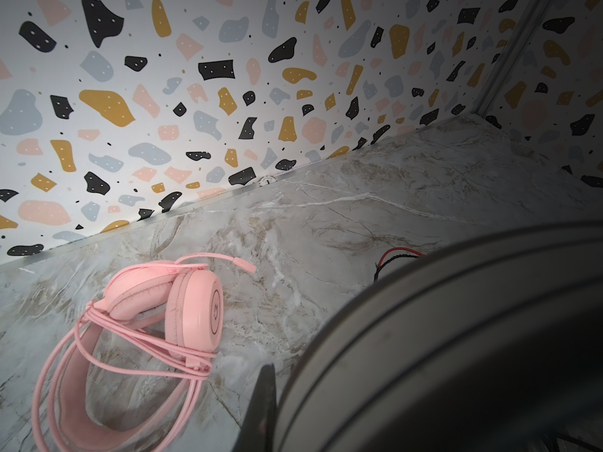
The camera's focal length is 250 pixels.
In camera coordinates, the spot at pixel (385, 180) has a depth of 53.8 cm.
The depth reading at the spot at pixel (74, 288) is 37.4 cm.
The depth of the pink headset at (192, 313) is 26.6 cm.
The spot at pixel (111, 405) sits 28.9 cm from the camera.
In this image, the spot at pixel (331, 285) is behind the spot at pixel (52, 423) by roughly 16.0 cm.
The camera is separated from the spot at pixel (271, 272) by 40.3 cm.
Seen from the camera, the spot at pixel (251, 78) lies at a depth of 41.5 cm.
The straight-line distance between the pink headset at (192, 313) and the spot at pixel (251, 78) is 34.5 cm.
